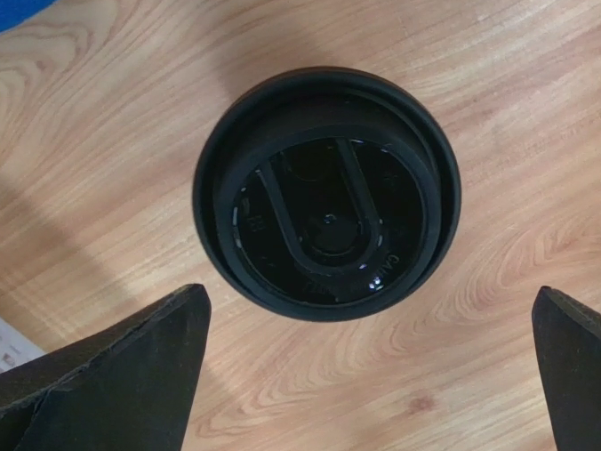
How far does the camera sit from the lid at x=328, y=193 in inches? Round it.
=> 7
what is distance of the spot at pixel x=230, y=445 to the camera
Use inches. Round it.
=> 14
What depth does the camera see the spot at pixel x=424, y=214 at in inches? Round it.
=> 7
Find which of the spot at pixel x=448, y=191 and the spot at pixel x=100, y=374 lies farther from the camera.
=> spot at pixel x=448, y=191
